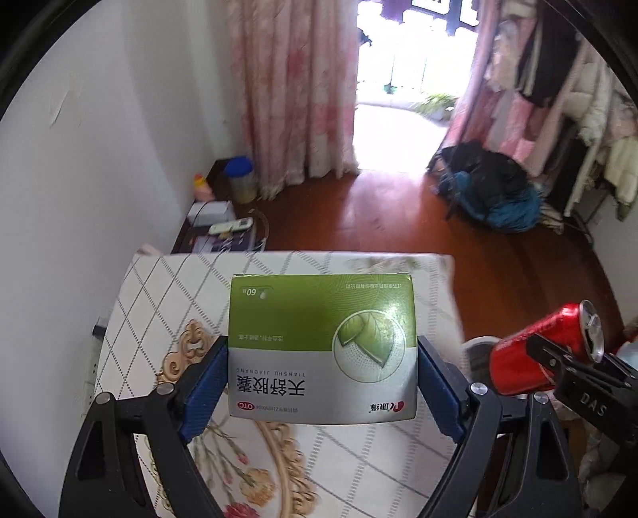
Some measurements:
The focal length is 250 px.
Which is farther away in this picture, pixel 288,373 or pixel 316,164?
Answer:
Pixel 316,164, it's more distant.
distance from camera to pixel 258,300? Measure in cm.
Answer:
The camera is 10.6 cm from pixel 258,300.
Give the depth of pixel 365,473 relative to the camera. Measure in cm.
Answer:
About 21.6 cm from the camera.
When you look at this photo, can you tell me which of the two, pixel 288,394 or pixel 189,189, is positioned farther away from the camera that took it?
Answer:
Probably pixel 189,189.
How far is pixel 243,183 from where the picture was taken? Measure in cm.
Answer:
The camera is 101.0 cm from pixel 243,183.
